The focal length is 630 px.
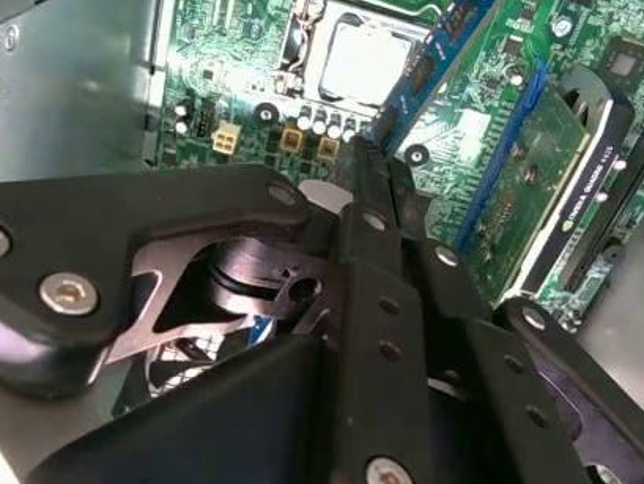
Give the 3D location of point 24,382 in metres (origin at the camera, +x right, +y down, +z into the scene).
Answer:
(-0.034, 0.016, 0.072)

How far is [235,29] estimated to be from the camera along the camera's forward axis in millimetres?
275

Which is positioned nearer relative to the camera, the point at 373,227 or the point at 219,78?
the point at 373,227

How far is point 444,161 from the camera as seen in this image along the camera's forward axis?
0.303 meters

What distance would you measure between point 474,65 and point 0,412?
0.821 feet

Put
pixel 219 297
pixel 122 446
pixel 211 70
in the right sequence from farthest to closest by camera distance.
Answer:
1. pixel 211 70
2. pixel 219 297
3. pixel 122 446

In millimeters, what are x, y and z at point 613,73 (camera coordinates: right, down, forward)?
(129, -75, 272)

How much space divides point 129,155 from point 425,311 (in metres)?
0.220

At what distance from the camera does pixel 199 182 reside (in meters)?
0.108

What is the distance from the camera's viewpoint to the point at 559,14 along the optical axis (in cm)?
26.0

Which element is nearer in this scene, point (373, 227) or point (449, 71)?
point (373, 227)

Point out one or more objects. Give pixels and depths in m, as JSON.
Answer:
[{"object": "motherboard", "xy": [244, 19], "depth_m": 0.272}]

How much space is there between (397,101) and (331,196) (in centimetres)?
4.9

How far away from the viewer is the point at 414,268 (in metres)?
0.129

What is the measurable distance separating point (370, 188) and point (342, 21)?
0.142 m

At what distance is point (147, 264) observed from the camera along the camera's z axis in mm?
94

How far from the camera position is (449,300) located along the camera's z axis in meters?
0.116

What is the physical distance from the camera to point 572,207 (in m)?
0.232
